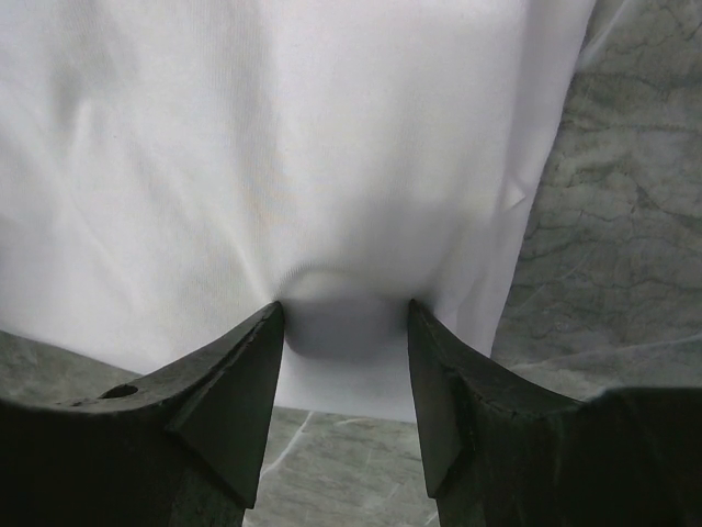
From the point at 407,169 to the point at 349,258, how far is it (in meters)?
0.033

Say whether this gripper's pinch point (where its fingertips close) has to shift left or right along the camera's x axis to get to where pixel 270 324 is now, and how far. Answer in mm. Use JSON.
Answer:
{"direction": "left", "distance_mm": 21}

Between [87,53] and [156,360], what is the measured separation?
12.0 cm

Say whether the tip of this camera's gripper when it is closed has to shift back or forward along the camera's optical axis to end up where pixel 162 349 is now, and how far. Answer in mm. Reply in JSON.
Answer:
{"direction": "forward", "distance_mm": 31}

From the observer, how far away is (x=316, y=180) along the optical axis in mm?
125

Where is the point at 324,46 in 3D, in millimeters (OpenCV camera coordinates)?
(-9, -54, 108)

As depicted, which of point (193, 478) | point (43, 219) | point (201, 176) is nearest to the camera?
point (193, 478)

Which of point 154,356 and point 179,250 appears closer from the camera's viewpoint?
point 179,250

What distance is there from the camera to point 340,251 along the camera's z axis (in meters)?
0.133

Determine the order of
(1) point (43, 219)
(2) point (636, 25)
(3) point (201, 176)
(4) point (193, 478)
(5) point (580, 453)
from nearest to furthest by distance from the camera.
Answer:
(5) point (580, 453) → (4) point (193, 478) → (2) point (636, 25) → (3) point (201, 176) → (1) point (43, 219)

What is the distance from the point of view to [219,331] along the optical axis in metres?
0.165

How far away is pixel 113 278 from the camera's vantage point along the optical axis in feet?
0.549

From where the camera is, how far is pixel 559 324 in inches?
5.63

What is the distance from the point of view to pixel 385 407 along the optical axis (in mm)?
167

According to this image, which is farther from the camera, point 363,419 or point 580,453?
point 363,419

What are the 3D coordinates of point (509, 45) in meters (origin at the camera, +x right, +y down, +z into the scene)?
(0.036, -0.051, 0.102)

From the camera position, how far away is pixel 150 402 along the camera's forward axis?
0.065 metres

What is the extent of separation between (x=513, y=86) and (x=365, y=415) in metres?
0.129

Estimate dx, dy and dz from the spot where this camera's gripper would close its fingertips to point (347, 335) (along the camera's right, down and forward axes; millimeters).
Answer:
(1, 8, 3)

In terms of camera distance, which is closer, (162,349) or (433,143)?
(433,143)

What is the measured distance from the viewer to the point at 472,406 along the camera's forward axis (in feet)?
0.220

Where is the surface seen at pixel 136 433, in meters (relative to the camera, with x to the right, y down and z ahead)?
(-0.028, 0.021, 0.053)

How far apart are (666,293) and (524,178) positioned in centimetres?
5.7

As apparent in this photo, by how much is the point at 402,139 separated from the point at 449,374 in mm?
62

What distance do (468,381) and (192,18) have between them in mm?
113

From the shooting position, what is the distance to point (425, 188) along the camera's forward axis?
12.0 cm

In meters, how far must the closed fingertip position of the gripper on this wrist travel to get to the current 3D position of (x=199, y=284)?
0.055
